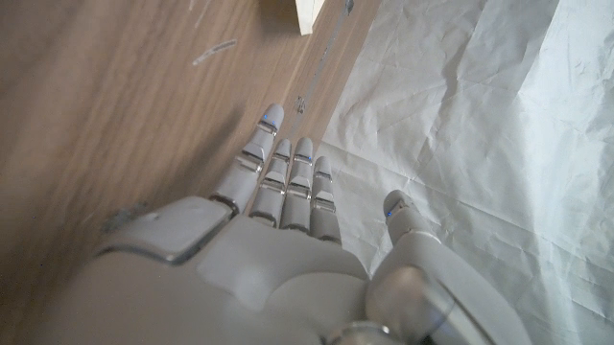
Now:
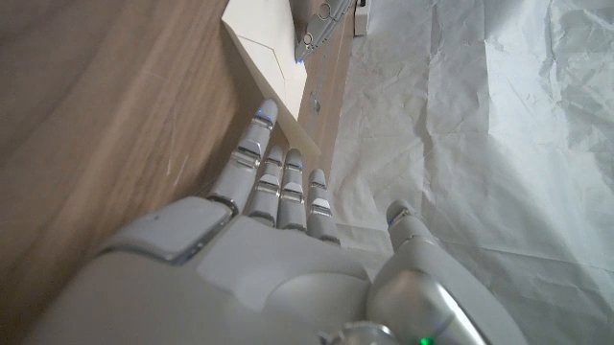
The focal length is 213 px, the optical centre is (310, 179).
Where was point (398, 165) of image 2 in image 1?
[413, 104]
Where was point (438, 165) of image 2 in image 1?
[453, 114]
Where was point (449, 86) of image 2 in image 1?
[501, 27]
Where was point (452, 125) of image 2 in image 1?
[484, 74]
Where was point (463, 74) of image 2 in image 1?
[524, 15]
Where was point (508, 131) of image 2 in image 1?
[538, 98]
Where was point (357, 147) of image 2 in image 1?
[377, 72]
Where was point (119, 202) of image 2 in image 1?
[141, 18]
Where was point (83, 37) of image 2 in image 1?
out of view
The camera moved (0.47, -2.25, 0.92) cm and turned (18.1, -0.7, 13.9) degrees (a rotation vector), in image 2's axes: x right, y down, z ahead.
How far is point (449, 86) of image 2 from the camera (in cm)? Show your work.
Match in image 1: (501, 27)
Lens distortion: small, but non-square pixels can throw off triangulation
Depth by eye ≈ 54.2 cm
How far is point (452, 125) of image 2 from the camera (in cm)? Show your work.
Match in image 1: (484, 74)
Lens distortion: small, but non-square pixels can throw off triangulation
Depth by eye ≈ 51.0 cm
